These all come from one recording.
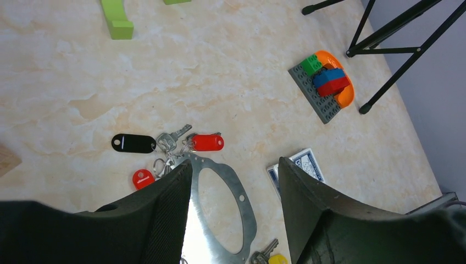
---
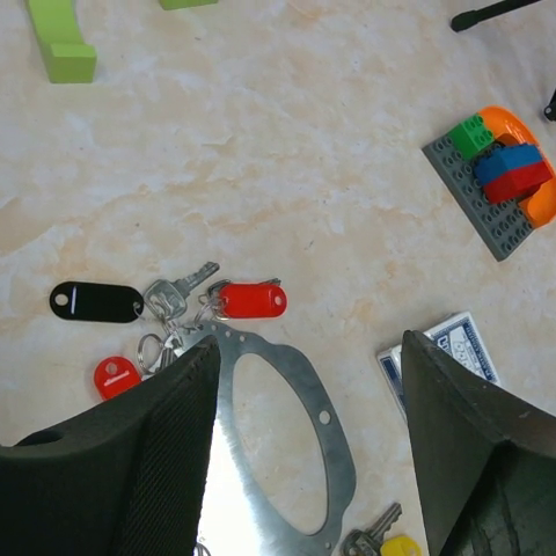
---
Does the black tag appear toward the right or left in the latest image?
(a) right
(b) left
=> b
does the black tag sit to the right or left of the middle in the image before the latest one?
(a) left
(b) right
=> a
